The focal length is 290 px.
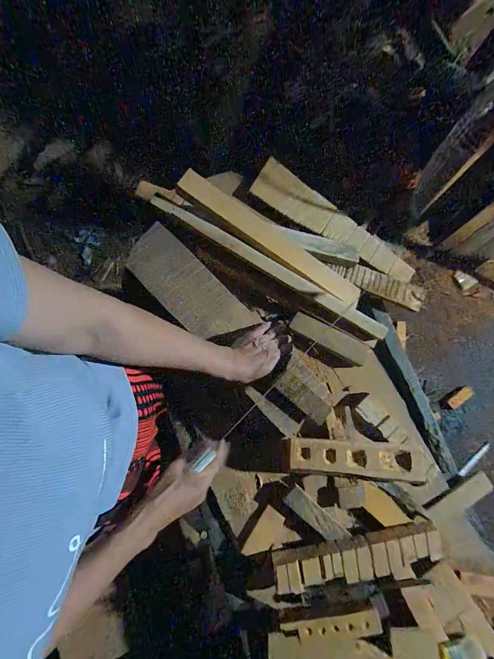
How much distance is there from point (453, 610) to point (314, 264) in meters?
0.691

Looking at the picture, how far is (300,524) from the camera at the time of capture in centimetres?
53.9

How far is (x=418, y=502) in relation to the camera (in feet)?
1.871

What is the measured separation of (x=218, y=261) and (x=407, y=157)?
1.472 feet

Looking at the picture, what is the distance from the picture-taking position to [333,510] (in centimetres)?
55.7

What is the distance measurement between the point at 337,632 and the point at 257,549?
168mm

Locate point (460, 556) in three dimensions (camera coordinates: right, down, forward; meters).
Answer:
(0.416, 0.441, 0.571)

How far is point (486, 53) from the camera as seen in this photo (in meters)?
0.454

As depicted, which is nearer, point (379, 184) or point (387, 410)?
point (387, 410)

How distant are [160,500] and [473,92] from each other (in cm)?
81.9

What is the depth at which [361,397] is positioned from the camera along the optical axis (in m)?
0.595

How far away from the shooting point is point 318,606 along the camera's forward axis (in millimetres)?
499

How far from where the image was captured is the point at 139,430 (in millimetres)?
383

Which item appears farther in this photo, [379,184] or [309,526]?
[379,184]

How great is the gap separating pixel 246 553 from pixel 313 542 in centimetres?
12.4

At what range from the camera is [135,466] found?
39.3cm

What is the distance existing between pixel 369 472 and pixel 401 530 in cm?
12.3

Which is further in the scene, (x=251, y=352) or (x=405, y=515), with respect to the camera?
(x=405, y=515)

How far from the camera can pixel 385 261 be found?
2.115 feet

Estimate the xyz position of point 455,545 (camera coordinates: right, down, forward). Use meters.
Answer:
(0.411, 0.426, 0.579)

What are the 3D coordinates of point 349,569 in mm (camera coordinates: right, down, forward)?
(177, 415, 508)
